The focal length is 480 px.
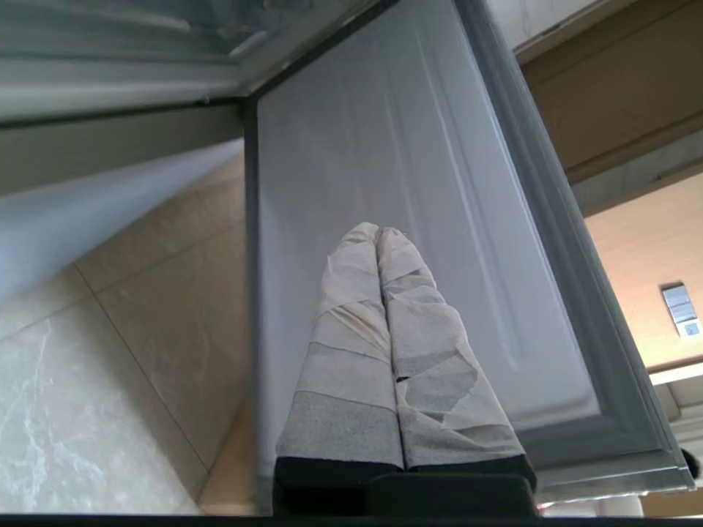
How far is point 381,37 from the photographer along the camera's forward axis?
0.61m

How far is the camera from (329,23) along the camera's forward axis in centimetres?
63.6

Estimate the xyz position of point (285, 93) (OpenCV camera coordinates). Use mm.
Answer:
(-96, -241, 681)

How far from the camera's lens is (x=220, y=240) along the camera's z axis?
1.75 m

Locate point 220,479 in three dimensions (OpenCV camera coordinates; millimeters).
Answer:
(-385, 625, 1373)

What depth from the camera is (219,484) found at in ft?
4.45

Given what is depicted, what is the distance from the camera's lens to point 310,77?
2.168 feet

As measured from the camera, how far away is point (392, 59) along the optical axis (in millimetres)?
593

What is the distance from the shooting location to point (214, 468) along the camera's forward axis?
1403 mm

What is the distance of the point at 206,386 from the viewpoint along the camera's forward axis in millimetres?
1425

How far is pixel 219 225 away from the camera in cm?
179.8
